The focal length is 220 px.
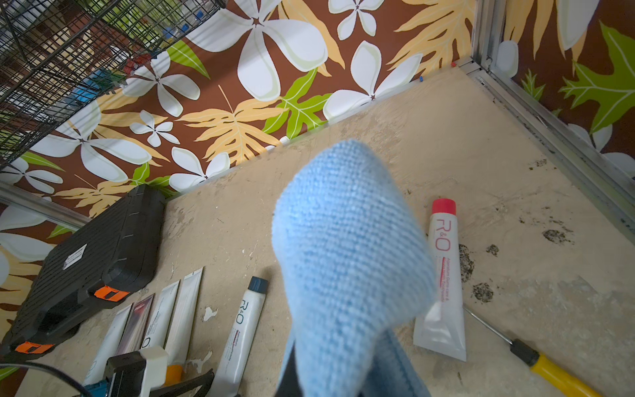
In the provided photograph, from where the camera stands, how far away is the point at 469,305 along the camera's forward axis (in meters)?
0.245

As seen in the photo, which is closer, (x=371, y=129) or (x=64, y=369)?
(x=371, y=129)

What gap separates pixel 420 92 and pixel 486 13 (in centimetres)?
15.3

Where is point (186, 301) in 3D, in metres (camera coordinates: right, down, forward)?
(-0.238, 0.177, 0.407)

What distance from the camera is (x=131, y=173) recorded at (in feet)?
2.054

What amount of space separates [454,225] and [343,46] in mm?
366

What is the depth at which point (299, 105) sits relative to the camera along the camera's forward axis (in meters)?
0.517

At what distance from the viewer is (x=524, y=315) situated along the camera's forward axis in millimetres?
223

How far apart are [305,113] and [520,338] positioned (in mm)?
502

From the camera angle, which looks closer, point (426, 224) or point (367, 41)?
point (426, 224)

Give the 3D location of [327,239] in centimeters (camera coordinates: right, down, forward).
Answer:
(0.3, 1.0, 6.0)

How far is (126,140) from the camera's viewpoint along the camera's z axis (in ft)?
1.788

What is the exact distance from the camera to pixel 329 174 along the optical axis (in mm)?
68

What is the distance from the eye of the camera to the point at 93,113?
0.486m

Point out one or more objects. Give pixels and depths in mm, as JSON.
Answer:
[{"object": "blue cloth", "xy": [350, 258], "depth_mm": 55}]

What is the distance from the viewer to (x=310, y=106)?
1.711ft

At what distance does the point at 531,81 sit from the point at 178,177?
830 mm
